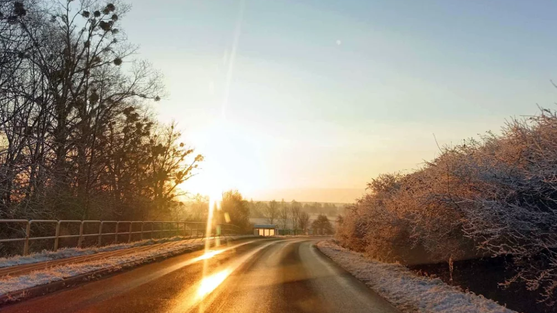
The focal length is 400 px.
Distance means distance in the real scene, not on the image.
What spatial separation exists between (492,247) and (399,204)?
379 cm

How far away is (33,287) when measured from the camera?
24.8ft

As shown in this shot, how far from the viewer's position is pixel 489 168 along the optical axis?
7.31m

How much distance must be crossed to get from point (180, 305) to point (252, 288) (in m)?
2.65

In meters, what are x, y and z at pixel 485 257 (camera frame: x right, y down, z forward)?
(4.63, 2.27, 9.02)

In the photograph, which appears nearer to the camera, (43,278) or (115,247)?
(43,278)

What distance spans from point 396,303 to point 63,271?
25.1ft

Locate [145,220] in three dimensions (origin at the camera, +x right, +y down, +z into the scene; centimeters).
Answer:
(-949, 453, 2847)

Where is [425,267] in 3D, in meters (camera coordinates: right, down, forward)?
(4.52, 3.42, 12.39)

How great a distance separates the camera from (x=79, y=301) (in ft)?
23.5

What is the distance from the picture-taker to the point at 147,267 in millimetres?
12627

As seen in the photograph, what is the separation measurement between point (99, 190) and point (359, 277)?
17.3 metres

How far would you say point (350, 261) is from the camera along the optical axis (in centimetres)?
1699

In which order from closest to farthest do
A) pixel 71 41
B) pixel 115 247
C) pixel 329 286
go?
pixel 329 286 → pixel 115 247 → pixel 71 41

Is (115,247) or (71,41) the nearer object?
(115,247)

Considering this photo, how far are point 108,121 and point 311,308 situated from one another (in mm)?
18930

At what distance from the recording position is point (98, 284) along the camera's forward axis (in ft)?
29.2

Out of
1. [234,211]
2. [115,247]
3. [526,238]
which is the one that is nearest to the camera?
[526,238]

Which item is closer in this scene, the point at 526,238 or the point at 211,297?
the point at 526,238

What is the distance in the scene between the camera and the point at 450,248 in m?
9.74

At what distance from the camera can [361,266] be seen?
14.4 meters

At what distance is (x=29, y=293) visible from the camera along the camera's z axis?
24.0 feet

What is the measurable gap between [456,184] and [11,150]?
12626mm
